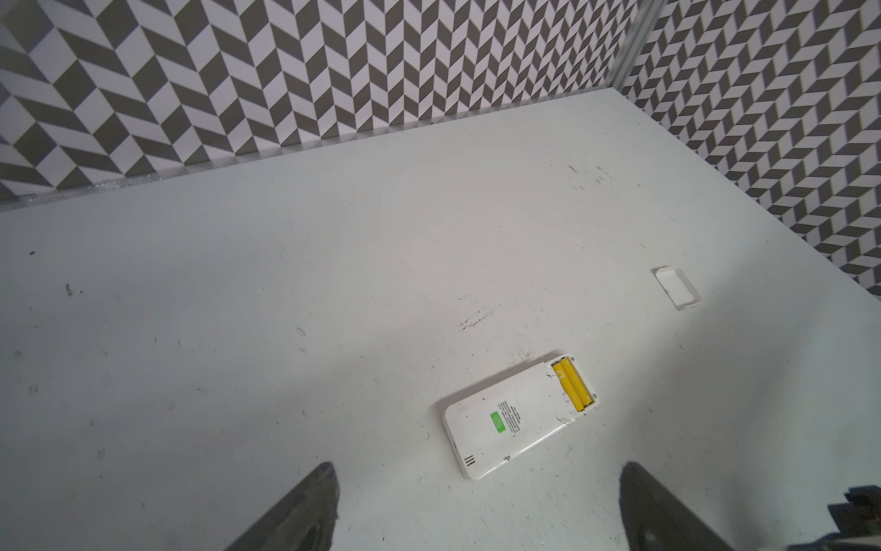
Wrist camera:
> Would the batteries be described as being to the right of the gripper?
Yep.
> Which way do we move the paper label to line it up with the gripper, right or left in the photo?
Left.
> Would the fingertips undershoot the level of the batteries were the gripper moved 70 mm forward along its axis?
Yep.
